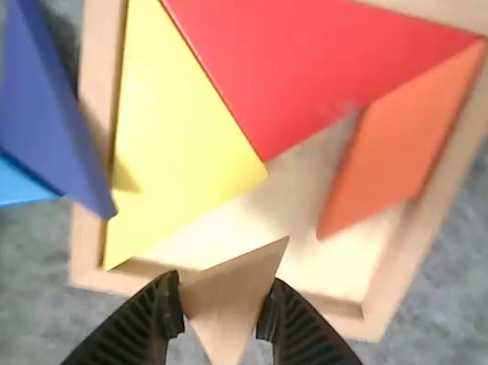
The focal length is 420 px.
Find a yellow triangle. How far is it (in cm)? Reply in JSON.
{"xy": [173, 159], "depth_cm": 13.8}
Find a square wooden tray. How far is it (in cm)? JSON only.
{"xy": [425, 234], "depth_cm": 14.7}
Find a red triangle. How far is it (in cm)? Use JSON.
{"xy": [308, 65], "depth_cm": 12.3}
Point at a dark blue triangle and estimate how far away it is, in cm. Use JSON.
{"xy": [42, 112], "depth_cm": 12.9}
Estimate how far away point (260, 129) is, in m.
0.132
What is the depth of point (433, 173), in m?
0.137
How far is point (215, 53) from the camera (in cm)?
12.2
